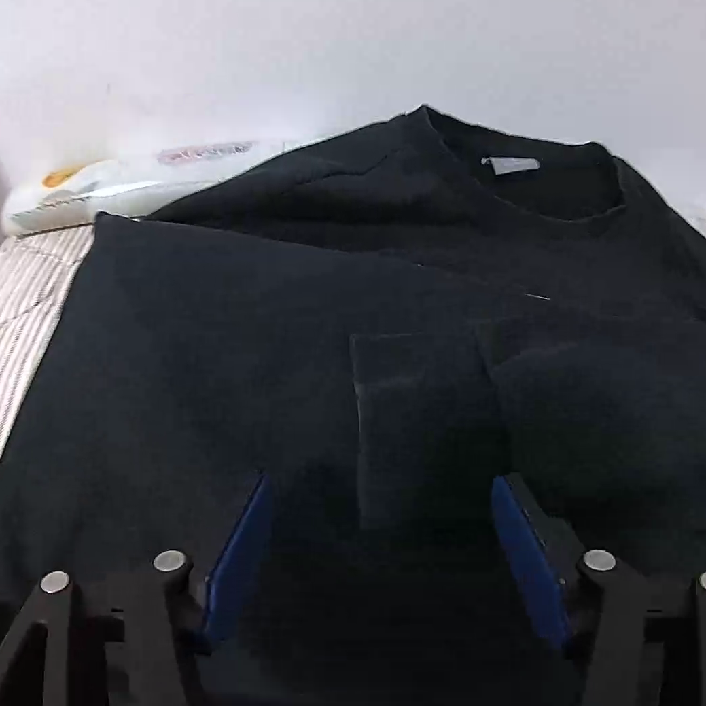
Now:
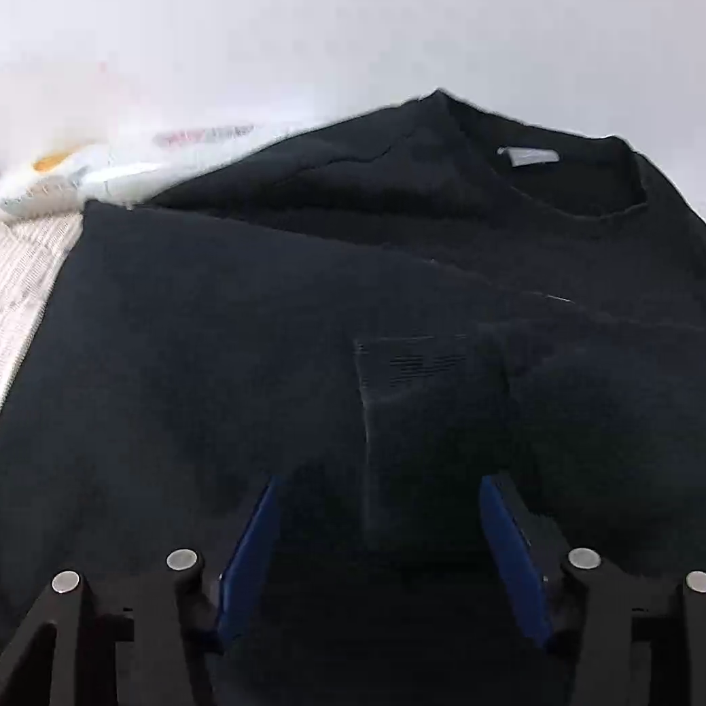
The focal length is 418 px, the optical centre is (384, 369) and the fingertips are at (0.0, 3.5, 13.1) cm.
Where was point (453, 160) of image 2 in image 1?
[440, 171]
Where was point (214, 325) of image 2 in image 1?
[219, 325]
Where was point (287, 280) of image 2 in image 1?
[287, 284]
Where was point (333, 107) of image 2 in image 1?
[327, 123]
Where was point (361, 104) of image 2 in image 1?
[355, 120]
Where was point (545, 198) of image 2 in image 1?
[528, 205]
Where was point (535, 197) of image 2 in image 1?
[518, 204]
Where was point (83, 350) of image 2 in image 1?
[92, 353]
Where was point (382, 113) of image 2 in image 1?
[372, 129]
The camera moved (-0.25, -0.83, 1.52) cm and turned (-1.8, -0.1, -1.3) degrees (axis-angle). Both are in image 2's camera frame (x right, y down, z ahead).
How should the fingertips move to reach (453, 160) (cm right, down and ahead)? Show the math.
In image 1: (440, 171)
Lens distortion: too large to triangulate
Estimated depth ~ 23.1 cm
Right of the camera ~ 4.3 cm
Down from the camera ~ -12.8 cm
From the fingertips = (right, down, depth) - fingertips = (4.3, -12.8, 23.1) - (0.0, 3.5, 13.1) = (4.3, -16.3, 10.0) cm
If I closed now, would that point be between the fingertips? no
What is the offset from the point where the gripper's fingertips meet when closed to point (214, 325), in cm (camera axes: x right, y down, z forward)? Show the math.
In image 1: (219, 325)
Lens distortion: small
Without the rotation = (219, 325) rotated by (1.8, 0.1, 1.3) degrees = (220, 308)
Disparity in y = 308 - 325 = -17 px
Pixels from centre = 308 - 369 = -61 px
Depth = (focal length * move down - pixels from centre * move ahead) / disparity = (418 * (-0.83) - (-61) * 1.52) / (-17) = (-346.94 - (-92.72)) / (-17) = -254.22 / (-17) = 15.0 cm
Right of the camera ~ -6.5 cm
Down from the camera ~ -1.6 cm
From the fingertips = (right, down, depth) - fingertips = (-6.5, -1.6, 15.0) - (0.0, 3.5, 13.1) = (-6.5, -5.1, 1.9) cm
If I closed now, would that point be between the fingertips? no
